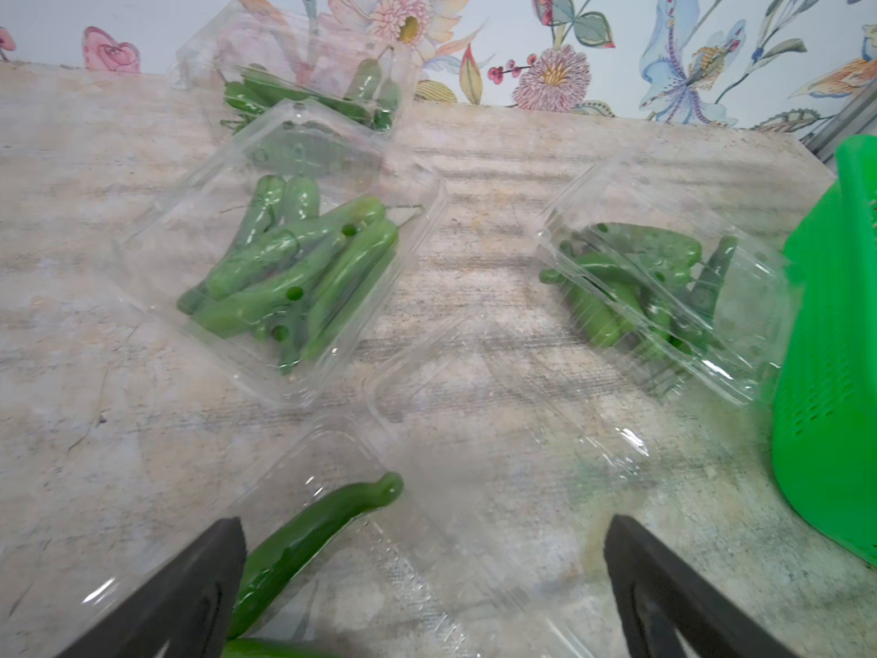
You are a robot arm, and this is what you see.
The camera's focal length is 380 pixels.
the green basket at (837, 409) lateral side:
right
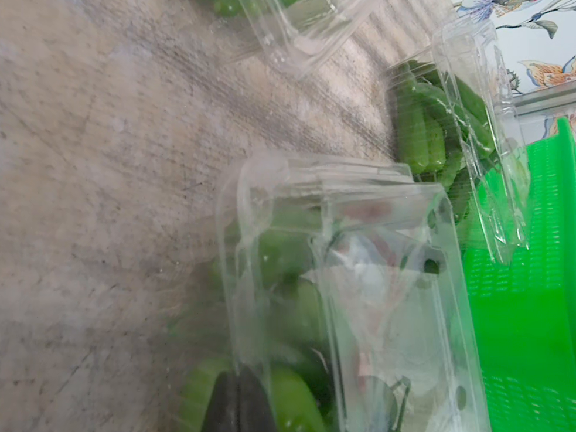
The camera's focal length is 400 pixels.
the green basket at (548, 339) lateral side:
right
